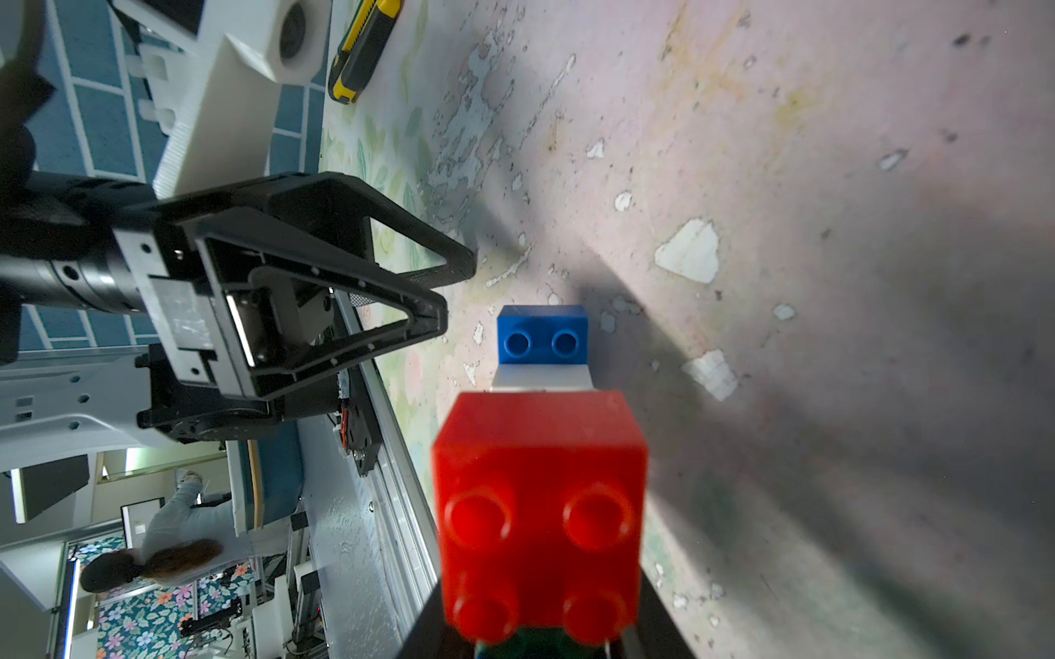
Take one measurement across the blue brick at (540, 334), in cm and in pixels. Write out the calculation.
Actual size ≈ 3.0 cm
Edge pixels: (498, 334), (587, 334)
Apparent size = 587 − 498 = 89 px
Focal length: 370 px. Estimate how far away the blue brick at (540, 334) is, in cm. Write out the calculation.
Depth = focal length × actual size ÷ apparent size = 370 × 3.0 ÷ 89 = 12.5 cm
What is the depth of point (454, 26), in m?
0.213
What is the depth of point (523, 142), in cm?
17.3
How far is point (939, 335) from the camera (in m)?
0.077
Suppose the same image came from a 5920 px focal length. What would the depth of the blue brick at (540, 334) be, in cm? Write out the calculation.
Depth = focal length × actual size ÷ apparent size = 5920 × 3.0 ÷ 89 = 199.6 cm
